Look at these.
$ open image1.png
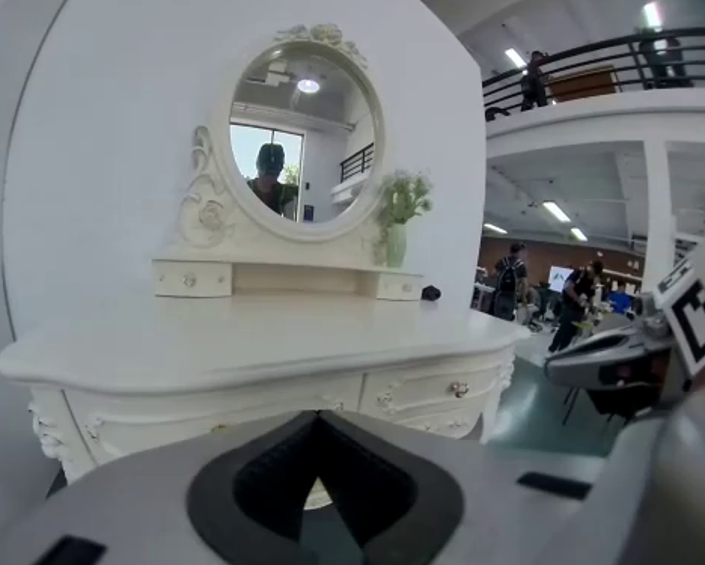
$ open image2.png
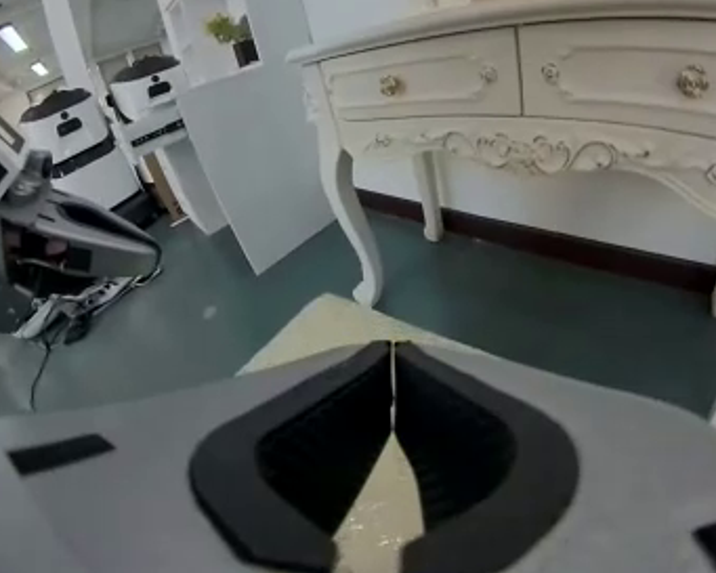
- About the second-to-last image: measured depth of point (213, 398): 19.4 centimetres
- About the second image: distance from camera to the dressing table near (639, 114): 22.5 centimetres
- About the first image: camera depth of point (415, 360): 33.2 centimetres
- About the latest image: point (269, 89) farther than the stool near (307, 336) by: 54.9 centimetres
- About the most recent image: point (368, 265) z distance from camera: 90.1 centimetres
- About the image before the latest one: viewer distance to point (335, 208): 66.1 centimetres
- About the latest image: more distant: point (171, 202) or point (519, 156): point (171, 202)
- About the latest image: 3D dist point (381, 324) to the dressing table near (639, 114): 39.9 centimetres
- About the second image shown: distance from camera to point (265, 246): 127.6 centimetres
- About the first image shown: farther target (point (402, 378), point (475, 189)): point (475, 189)
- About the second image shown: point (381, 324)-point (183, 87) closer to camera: point (381, 324)
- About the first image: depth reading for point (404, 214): 64.4 centimetres
